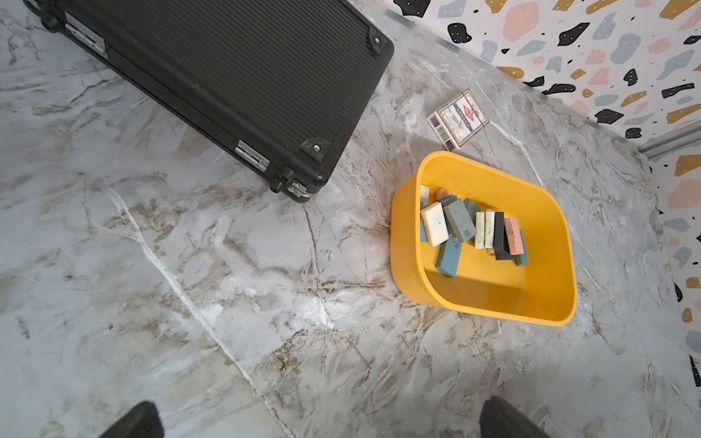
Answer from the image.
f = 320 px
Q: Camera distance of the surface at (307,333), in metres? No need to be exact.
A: About 0.31 metres from the camera.
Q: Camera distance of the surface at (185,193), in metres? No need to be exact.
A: About 0.29 metres from the camera.
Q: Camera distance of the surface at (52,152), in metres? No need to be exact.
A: About 0.25 metres from the camera.
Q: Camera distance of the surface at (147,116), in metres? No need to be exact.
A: About 0.29 metres from the camera.
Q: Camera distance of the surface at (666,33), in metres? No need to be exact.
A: About 0.56 metres from the camera.
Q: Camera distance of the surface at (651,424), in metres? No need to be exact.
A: About 0.54 metres from the camera.
